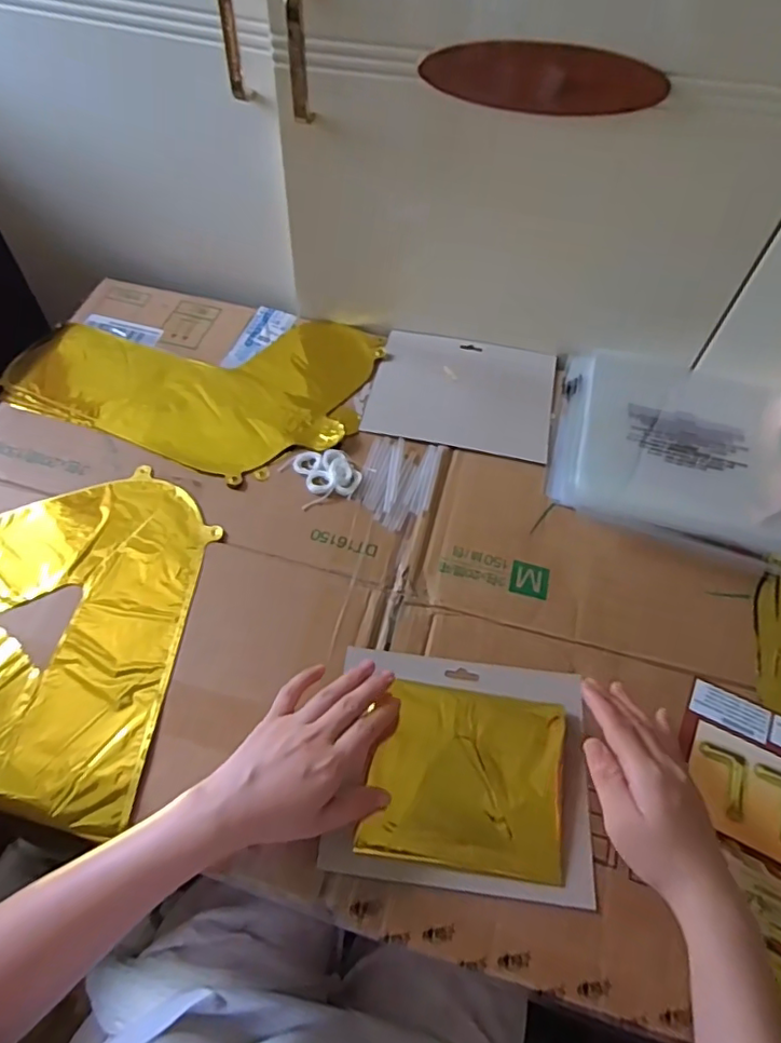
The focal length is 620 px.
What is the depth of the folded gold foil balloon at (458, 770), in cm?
46.8
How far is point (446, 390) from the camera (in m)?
0.671
